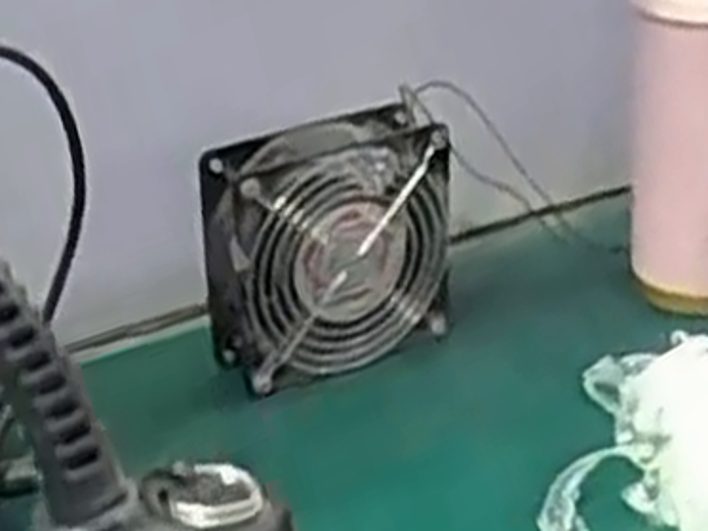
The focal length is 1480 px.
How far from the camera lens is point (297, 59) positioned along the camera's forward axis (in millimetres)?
792

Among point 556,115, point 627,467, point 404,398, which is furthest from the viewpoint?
point 556,115

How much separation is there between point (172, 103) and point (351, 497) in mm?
222

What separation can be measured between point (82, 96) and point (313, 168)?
117 millimetres

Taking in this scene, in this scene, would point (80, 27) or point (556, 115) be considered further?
point (556, 115)

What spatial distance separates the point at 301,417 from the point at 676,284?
8.43 inches

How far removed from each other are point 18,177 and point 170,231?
0.16 m

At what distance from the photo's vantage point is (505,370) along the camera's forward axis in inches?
29.19

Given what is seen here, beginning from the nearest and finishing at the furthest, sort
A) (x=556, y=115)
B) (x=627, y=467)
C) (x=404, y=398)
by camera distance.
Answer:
(x=627, y=467) → (x=404, y=398) → (x=556, y=115)

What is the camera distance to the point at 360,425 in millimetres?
705

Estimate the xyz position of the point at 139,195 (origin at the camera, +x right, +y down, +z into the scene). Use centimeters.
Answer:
(-11.2, -3.7, 76.9)

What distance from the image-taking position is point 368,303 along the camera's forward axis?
742 millimetres

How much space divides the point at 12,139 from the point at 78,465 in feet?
1.47

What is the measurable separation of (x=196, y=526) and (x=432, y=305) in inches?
22.56

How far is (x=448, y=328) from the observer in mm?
779

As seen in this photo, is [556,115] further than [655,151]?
Yes

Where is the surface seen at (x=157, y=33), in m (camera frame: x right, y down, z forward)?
(-0.095, -0.112, 0.707)

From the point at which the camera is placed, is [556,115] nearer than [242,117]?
No

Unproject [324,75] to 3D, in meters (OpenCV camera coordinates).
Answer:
(-0.016, -0.104, 0.810)

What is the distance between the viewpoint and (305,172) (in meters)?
0.70

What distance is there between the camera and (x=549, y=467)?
0.69 metres

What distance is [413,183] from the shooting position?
28.61 inches

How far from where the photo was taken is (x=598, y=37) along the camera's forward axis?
907 mm
